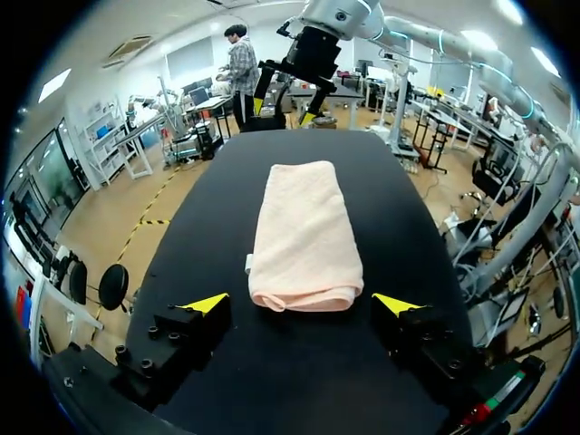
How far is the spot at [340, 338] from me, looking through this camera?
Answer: 0.24 meters.
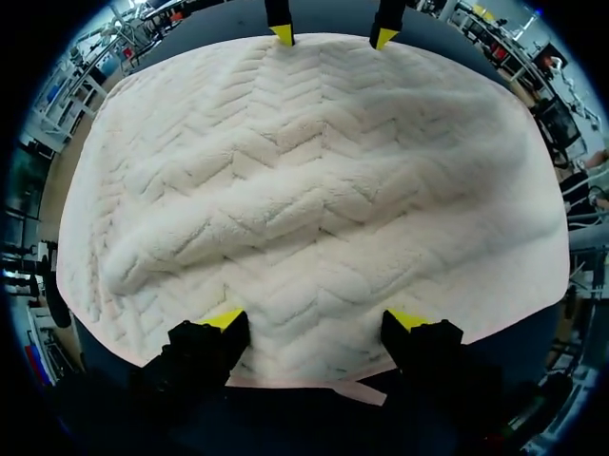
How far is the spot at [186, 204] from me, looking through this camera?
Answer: 0.10 meters.
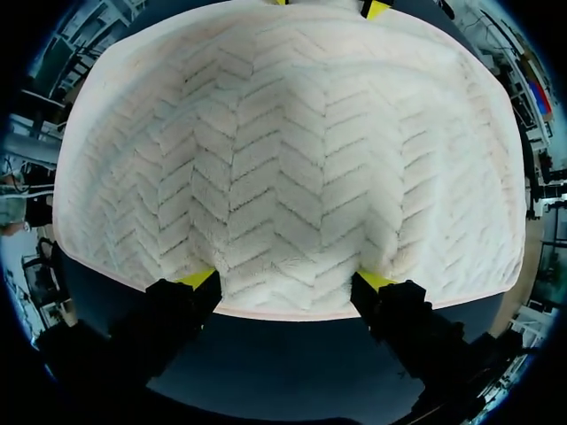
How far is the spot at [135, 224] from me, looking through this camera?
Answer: 0.11 meters.
